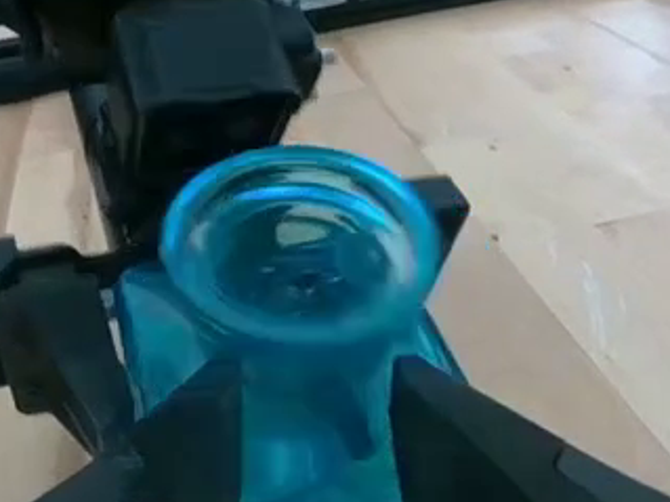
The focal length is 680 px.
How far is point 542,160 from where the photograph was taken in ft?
1.239

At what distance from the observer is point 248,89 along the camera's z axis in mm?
173

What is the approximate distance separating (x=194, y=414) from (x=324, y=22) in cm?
51.9

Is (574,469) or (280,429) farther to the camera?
(280,429)

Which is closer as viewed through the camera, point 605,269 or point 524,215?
point 605,269

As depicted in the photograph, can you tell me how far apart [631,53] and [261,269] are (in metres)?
0.434

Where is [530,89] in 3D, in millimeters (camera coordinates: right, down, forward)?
(121, -102, 449)

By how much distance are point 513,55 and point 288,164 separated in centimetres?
40.6

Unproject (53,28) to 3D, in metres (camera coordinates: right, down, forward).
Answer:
(-0.085, -0.067, 0.197)

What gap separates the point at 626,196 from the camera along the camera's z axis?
1.137ft

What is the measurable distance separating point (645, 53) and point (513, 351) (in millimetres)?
305

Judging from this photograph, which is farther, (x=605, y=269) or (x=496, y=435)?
(x=605, y=269)

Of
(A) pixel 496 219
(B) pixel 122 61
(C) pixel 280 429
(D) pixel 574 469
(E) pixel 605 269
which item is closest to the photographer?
(D) pixel 574 469

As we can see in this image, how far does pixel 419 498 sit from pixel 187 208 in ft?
0.211

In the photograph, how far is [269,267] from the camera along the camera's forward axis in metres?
0.127

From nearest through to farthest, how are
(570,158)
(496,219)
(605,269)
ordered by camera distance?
(605,269) → (496,219) → (570,158)

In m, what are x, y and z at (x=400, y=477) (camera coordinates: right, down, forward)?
(0.009, 0.033, 0.098)

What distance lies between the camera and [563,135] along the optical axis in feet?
1.309

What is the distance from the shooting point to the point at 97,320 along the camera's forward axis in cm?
17.6

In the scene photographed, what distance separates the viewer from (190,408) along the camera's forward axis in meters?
0.080

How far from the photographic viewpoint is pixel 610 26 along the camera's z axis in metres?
0.522

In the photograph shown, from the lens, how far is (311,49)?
19.3 centimetres

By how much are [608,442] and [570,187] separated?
0.516 ft
